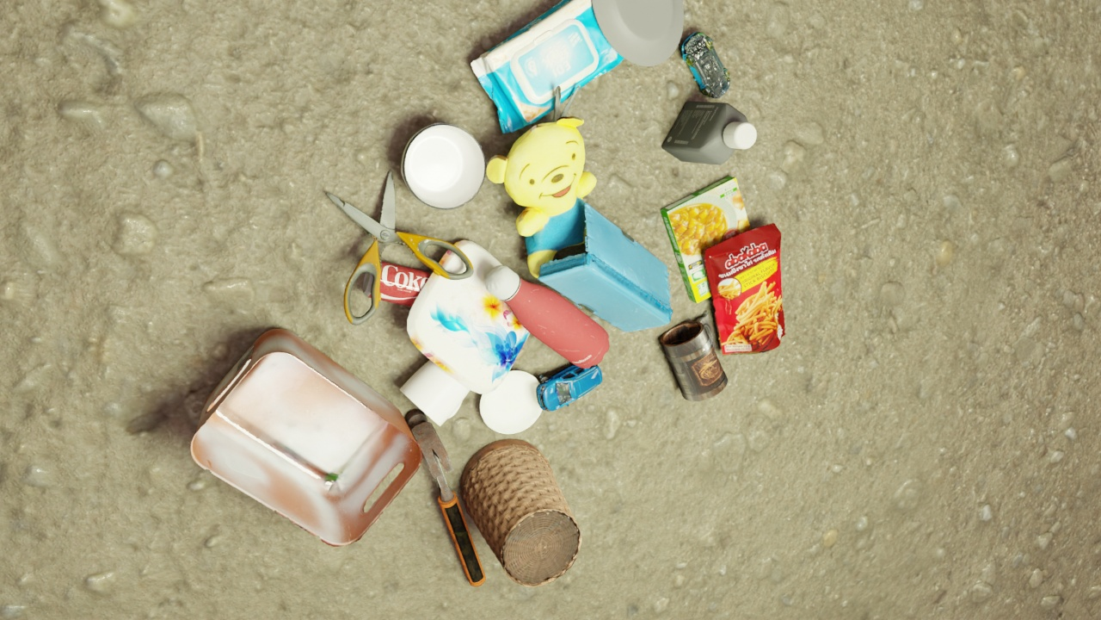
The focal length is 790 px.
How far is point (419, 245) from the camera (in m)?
1.07
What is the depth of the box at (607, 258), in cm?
118.5
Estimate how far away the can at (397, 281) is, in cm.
111.7
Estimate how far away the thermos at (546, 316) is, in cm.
116.2
